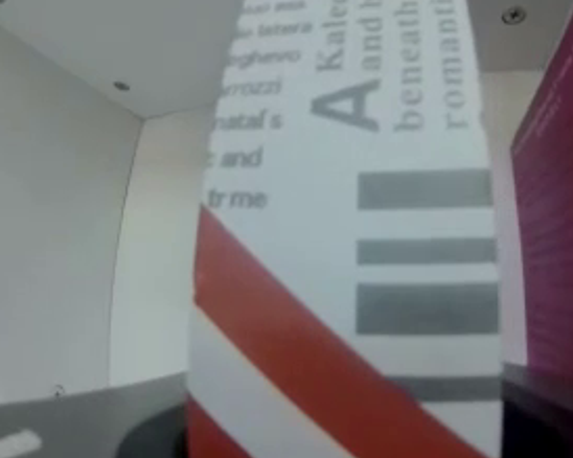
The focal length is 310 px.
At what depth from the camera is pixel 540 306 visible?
0.12 metres

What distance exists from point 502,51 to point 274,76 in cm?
18.5

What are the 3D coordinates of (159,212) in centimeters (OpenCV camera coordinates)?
(-11.7, -1.4, 29.5)

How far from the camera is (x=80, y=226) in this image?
0.922ft

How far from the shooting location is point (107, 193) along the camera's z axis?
1.004 feet

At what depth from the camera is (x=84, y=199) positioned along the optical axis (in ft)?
0.93

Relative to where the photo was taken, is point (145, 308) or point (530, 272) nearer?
point (530, 272)

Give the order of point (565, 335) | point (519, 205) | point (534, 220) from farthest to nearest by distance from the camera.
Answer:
point (519, 205) > point (534, 220) > point (565, 335)

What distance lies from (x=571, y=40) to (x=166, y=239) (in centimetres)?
30.7

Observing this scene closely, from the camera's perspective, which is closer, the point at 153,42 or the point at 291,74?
the point at 291,74

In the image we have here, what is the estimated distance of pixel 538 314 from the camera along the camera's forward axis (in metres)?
0.13

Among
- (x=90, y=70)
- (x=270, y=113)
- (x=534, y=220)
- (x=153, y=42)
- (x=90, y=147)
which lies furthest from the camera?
(x=90, y=147)

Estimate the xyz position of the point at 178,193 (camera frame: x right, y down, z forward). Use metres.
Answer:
(-0.097, -0.031, 0.288)

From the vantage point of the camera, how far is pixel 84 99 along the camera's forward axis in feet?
0.89

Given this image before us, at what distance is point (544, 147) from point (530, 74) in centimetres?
10.4

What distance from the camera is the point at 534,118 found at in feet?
0.39

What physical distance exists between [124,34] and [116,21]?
0.50 inches

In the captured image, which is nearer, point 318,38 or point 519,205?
point 318,38

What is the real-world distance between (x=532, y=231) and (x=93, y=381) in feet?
1.25

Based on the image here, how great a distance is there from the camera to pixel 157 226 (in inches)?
11.53

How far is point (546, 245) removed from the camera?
0.12 meters

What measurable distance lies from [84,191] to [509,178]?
350 millimetres

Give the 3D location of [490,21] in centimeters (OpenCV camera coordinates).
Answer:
(11.4, -12.3, 13.6)
